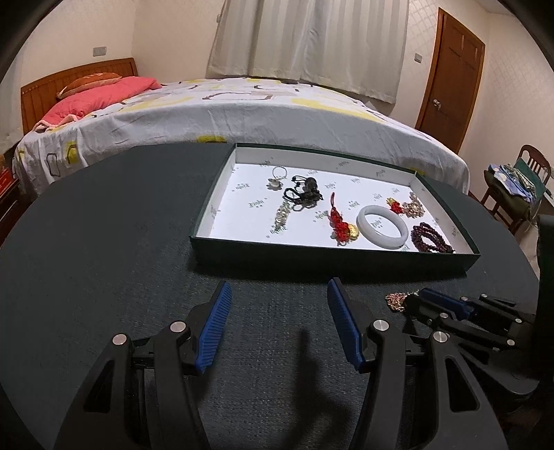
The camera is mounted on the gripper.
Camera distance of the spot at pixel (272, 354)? Relative to the camera, the spot at pixel (272, 354) sits at a depth of 12.7 cm.
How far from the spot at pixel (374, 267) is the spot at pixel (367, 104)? distance from the spot at pixel (367, 104) to the spot at pixel (374, 267) is roughly 197.1 cm
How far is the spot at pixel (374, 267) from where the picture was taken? Measured from the camera, the spot at pixel (374, 267) is 17.4 cm away.
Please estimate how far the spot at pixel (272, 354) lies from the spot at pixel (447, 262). The real-world distance between the spot at pixel (272, 354) and the spot at pixel (447, 262) is approximately 20.0 cm.
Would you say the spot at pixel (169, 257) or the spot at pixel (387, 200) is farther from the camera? Of the spot at pixel (169, 257) and the spot at pixel (387, 200), the one with the larger depth is the spot at pixel (387, 200).
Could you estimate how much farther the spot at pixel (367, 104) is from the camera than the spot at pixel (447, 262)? Subtracting the depth of the spot at pixel (447, 262) from that of the spot at pixel (367, 104) gives 139.4 cm.
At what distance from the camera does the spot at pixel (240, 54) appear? From the viewpoint of this photo, the spot at pixel (240, 54) is 126.4 cm away.
